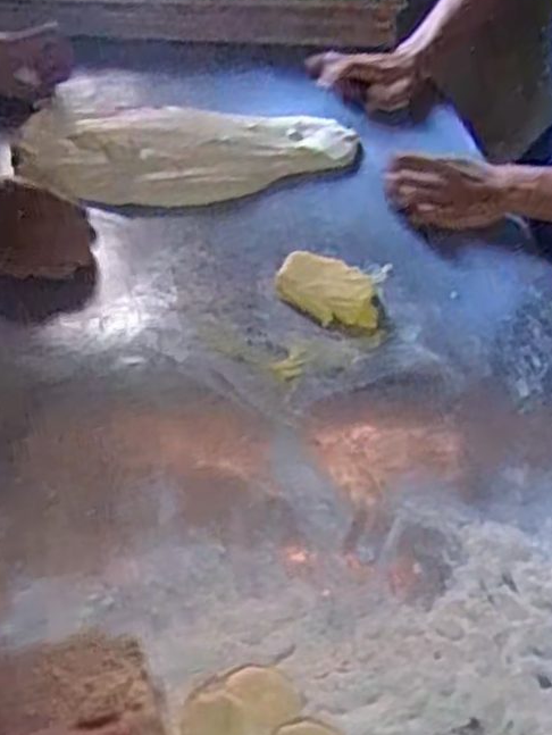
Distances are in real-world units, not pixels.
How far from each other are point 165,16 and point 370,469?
2.500ft

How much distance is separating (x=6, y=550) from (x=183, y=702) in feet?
0.546

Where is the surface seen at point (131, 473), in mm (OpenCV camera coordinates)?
(-112, 81, 649)

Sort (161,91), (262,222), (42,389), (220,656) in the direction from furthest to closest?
(161,91), (262,222), (42,389), (220,656)

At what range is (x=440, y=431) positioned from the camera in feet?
2.390

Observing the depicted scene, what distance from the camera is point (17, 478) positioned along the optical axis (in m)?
0.635

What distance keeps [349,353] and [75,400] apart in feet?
0.801

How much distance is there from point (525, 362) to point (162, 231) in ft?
1.260

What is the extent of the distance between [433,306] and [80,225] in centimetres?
34.8

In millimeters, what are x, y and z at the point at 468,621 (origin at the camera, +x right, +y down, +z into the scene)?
(137, 181, 604)

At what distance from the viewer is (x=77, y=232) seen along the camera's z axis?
80.6cm

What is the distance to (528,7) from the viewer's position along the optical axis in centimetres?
114.2

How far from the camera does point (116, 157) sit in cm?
93.0

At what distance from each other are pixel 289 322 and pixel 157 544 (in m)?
0.261

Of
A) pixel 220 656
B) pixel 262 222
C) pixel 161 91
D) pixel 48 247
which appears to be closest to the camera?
pixel 220 656

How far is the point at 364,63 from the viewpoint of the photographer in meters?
1.137

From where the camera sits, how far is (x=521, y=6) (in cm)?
114.0

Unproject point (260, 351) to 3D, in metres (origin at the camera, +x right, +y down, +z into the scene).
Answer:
(-0.014, -0.014, 0.756)

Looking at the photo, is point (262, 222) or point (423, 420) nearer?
point (423, 420)

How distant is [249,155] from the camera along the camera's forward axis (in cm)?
96.4

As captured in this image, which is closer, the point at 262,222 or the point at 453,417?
the point at 453,417

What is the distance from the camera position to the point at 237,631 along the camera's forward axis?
0.571m
